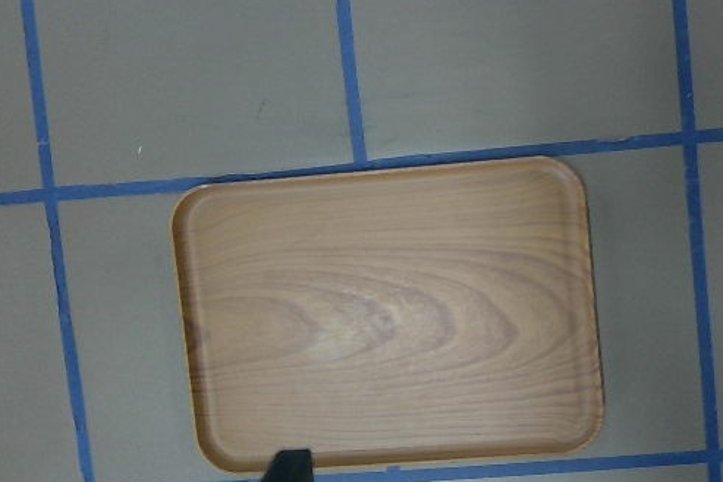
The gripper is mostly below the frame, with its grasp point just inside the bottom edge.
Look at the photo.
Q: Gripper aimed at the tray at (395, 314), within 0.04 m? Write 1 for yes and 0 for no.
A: 0
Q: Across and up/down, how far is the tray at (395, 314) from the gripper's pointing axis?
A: 0.067 m left, then 0.053 m down
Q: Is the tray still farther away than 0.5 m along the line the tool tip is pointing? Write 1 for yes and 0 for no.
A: 0
